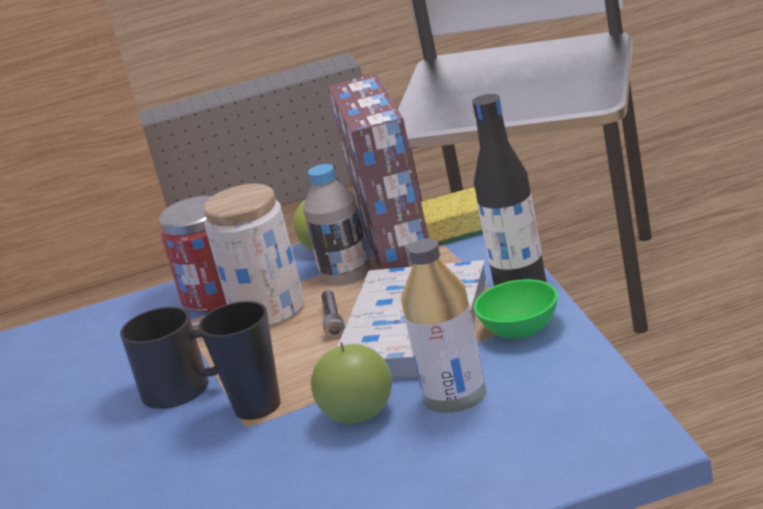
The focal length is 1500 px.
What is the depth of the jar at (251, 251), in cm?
173.1
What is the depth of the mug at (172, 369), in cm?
171.2
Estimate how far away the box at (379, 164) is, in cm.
188.1
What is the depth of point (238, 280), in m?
1.710
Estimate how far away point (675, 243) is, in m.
3.126
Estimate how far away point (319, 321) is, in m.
1.726
